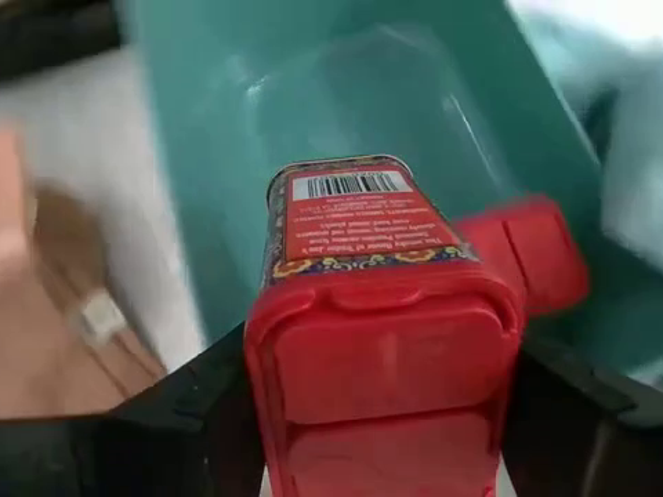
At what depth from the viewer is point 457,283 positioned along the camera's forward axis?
7.0 cm

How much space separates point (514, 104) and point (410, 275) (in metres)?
0.223

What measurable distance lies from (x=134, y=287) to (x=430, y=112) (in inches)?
9.12

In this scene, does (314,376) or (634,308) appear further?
(634,308)

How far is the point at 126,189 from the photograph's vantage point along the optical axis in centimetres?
32.9

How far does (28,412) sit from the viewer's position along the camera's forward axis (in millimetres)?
240

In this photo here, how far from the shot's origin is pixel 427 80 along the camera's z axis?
0.997 feet

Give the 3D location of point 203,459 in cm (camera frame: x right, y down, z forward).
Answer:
(-1.6, 2.7, 5.8)

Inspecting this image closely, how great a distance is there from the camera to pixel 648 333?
15.4 cm

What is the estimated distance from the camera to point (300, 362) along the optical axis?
0.230 feet

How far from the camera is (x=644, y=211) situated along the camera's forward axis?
15.6 cm

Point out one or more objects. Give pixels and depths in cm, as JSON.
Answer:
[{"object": "red spice box", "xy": [375, 311], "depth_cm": 6.9}]

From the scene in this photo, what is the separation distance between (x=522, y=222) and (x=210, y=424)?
16.7 centimetres

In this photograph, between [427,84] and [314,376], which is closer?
[314,376]

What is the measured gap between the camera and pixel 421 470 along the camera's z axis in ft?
0.269

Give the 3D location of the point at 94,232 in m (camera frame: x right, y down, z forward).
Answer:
(-0.162, -0.011, 0.309)

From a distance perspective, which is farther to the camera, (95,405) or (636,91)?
(95,405)

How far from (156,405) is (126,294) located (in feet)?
0.885
